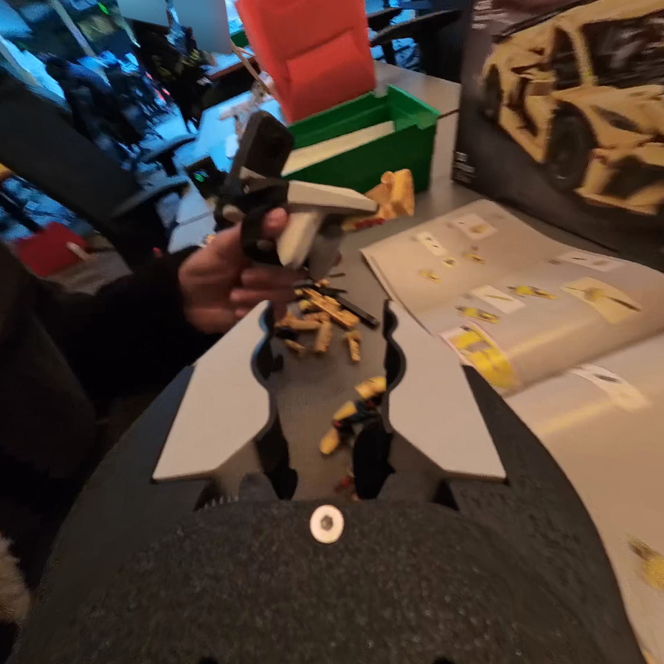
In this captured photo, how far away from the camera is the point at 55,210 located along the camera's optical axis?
3.22m

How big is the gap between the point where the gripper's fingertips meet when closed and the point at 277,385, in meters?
0.18

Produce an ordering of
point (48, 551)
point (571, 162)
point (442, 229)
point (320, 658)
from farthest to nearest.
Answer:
point (442, 229)
point (571, 162)
point (48, 551)
point (320, 658)

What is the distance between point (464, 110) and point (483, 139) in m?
0.05

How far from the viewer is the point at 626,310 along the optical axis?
0.728 feet

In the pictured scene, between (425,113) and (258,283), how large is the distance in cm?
37.9

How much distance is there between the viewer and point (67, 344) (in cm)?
28.5

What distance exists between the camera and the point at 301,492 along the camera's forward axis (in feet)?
0.77

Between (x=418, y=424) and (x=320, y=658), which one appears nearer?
(x=320, y=658)

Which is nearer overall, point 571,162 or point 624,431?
point 624,431

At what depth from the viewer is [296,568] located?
0.04m

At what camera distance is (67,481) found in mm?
252

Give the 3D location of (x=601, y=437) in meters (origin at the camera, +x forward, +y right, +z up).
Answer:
(0.177, 0.171, -0.067)

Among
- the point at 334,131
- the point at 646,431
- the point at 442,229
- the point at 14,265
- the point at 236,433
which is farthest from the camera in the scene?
the point at 334,131

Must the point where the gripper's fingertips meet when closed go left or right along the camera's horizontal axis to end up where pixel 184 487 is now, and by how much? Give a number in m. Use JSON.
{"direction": "left", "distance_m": 0.030}

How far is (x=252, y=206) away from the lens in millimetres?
219

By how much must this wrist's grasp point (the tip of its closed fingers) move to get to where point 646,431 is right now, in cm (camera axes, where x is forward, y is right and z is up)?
(2.1, 19.7, -7.7)

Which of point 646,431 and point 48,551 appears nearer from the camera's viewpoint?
point 646,431

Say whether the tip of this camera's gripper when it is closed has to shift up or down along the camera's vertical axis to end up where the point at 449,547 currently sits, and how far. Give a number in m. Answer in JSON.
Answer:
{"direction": "down", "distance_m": 0.051}

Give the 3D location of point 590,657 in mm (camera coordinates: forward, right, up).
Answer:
(37, 34, -43)

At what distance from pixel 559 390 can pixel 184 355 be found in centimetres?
34.1

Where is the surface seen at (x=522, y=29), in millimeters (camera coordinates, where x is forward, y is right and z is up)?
(273, 186, 296)

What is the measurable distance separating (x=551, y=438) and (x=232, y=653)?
216mm

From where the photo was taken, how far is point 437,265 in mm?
345

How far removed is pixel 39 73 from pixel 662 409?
6079 mm

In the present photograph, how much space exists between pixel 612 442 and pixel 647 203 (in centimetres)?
22.4

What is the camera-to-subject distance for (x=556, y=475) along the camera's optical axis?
2.39 inches
